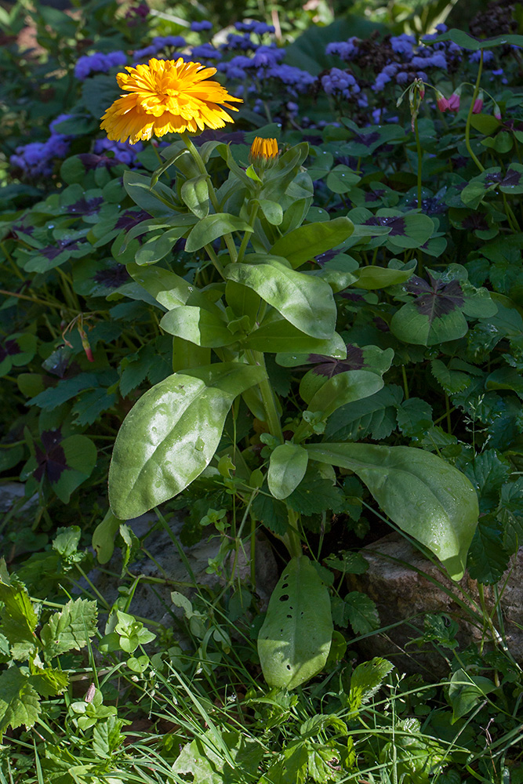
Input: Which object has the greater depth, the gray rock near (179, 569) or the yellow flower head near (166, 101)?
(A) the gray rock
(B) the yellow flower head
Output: A
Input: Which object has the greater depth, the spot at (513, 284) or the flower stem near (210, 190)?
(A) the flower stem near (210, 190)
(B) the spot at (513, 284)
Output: B
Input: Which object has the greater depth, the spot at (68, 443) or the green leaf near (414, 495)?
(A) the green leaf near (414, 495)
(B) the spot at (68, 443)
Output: B
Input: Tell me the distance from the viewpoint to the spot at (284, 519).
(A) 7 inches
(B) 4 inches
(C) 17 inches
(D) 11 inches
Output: C
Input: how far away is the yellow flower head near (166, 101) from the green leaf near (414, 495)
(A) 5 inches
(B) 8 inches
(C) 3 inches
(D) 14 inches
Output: B
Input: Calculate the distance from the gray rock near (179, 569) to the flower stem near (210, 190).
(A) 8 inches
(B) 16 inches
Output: A
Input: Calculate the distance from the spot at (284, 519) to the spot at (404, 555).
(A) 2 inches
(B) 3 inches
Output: B
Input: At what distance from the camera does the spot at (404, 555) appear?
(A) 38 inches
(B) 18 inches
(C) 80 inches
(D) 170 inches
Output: B
